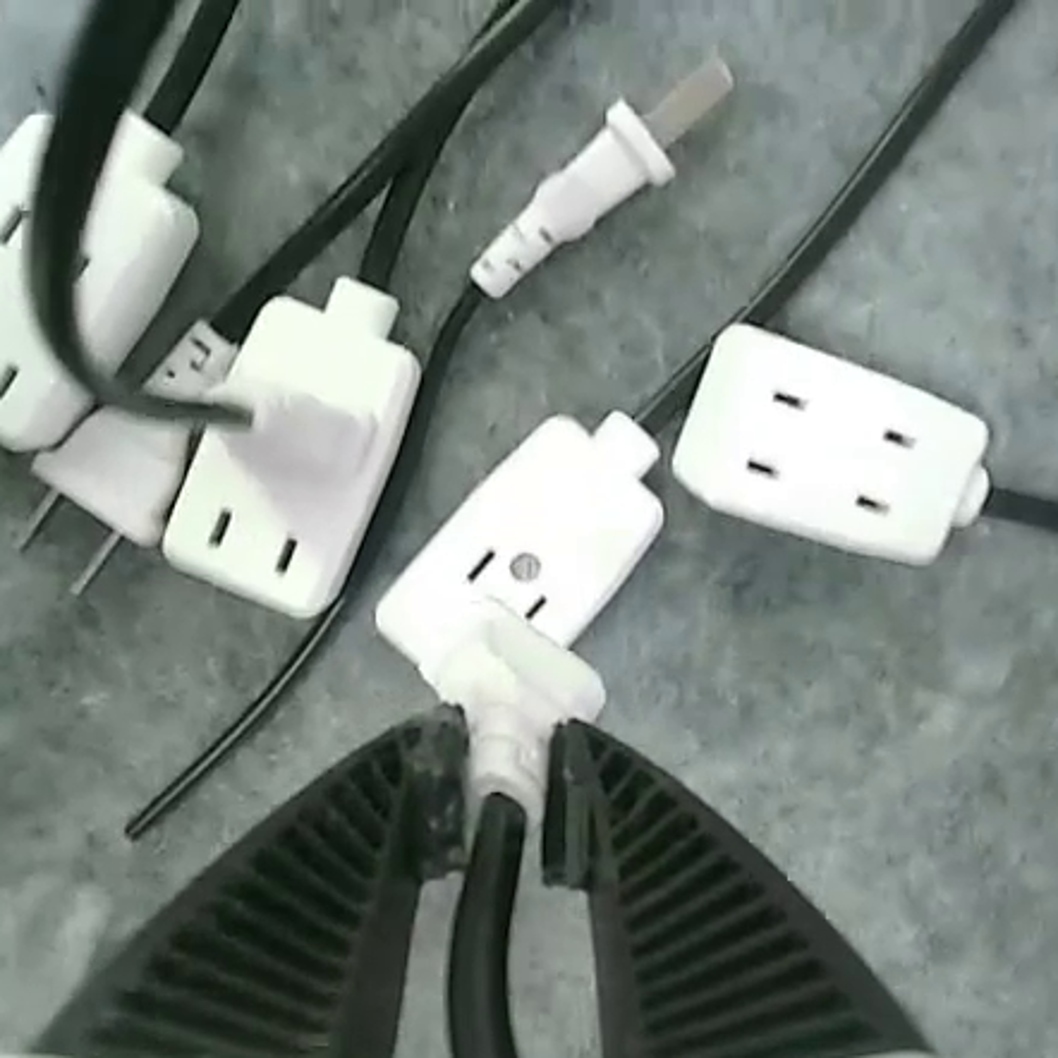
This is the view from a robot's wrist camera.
Relative to the white connector @ x=623, y=161, tell me if the white plug @ x=810, y=444 is right or left in the image.

right

Assess: is the white plug @ x=810, y=444 narrow enough for a finger spread of 61 mm?

yes

